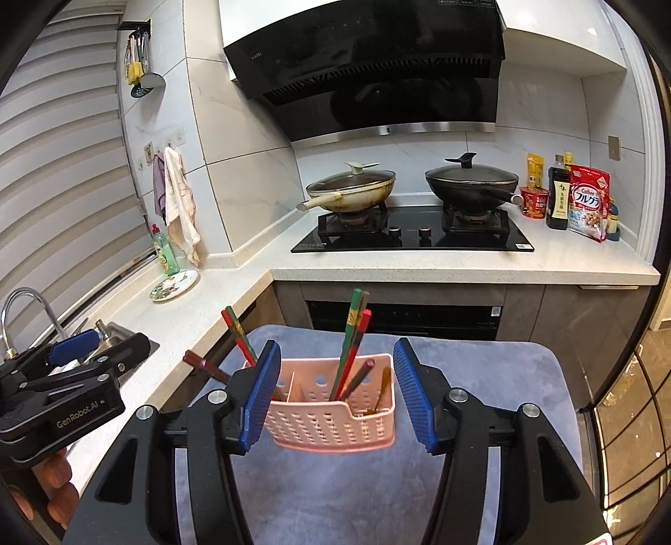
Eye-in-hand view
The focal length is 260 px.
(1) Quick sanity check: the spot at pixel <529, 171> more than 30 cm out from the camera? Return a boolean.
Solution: True
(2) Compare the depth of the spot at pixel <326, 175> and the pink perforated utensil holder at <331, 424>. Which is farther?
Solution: The spot at pixel <326, 175> is the farther one.
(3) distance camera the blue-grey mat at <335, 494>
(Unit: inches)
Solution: Its depth is about 10.4 in.
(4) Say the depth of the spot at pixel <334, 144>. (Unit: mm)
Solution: Its depth is about 1077 mm.
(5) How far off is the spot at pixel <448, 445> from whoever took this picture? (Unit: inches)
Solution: Depth: 2.5 in.
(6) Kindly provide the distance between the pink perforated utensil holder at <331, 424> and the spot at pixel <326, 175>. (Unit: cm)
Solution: My estimate is 112.6 cm.
